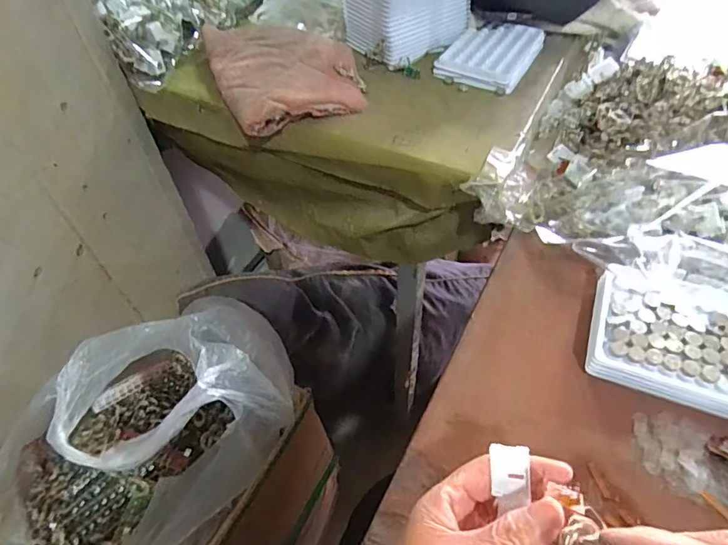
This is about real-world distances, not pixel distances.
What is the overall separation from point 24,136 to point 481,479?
517 millimetres

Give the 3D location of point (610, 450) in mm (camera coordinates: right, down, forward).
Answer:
(164, 119, 325)

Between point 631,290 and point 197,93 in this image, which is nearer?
point 631,290

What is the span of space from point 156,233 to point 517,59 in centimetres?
51.2

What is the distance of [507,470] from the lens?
0.825 feet

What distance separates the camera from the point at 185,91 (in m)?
0.56

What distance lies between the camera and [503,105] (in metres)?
0.52

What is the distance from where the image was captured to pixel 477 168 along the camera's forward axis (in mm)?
452

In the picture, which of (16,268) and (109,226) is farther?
(109,226)

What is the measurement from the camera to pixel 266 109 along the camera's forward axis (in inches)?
19.11

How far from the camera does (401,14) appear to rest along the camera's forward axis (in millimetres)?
540

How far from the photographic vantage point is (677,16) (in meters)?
0.67

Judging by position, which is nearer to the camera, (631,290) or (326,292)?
(631,290)

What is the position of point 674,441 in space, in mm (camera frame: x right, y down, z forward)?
(208, 113, 326)

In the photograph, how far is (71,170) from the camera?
1.770 feet

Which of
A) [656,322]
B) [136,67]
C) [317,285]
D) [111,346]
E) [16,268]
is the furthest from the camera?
[317,285]

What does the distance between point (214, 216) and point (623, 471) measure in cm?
93.5

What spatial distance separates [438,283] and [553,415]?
0.58 m

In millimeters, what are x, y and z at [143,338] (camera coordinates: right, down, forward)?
(-189, 57, 419)

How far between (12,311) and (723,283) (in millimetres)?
680

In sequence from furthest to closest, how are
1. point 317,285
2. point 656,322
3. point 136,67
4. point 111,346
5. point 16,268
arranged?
point 317,285 > point 136,67 > point 16,268 > point 111,346 > point 656,322

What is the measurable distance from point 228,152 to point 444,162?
0.908 ft

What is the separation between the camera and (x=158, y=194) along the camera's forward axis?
657 mm
